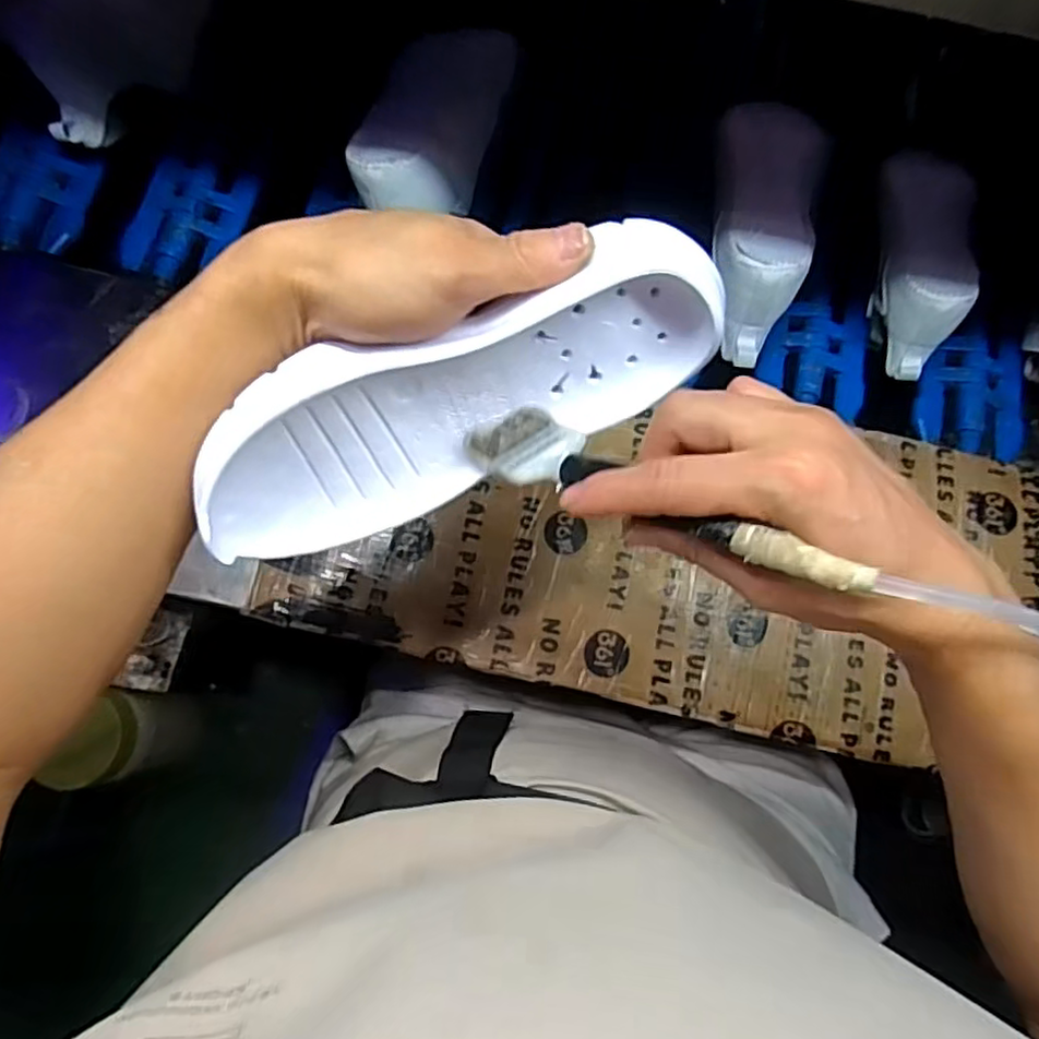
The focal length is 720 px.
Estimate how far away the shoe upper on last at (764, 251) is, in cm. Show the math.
Opposite edges: (767, 103), (751, 368)
True size ≈ 21.1 cm
Size in the image = √((767 - 751)² + (368 - 103)²) = 265 px
Depth = focal length · true size / size in the image = 720 · 21.1 / 265 = 57.3 cm
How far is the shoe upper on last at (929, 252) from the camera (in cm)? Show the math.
Opposite edges: (916, 153), (916, 381)
True size ≈ 19.1 cm
Size in the image = 381 - 153 = 228 px
Depth = focal length · true size / size in the image = 720 · 19.1 / 228 = 60.3 cm
